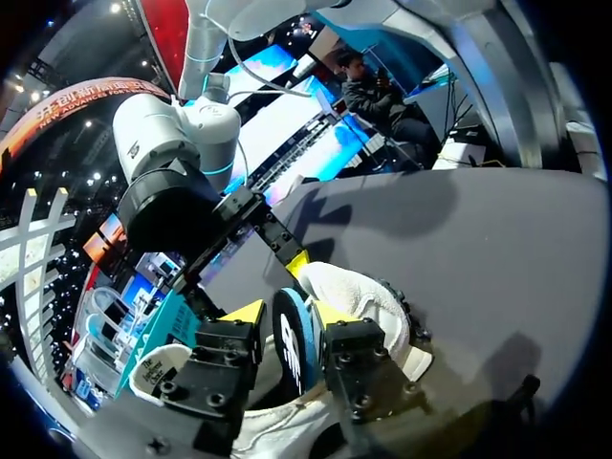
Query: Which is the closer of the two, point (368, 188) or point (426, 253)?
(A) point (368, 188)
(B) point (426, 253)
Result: B
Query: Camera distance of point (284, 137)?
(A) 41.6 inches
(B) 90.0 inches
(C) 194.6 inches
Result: B
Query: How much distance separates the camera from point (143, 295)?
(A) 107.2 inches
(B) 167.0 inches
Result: B
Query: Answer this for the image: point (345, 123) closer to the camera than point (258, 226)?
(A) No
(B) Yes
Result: A
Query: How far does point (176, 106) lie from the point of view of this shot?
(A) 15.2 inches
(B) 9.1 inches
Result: B
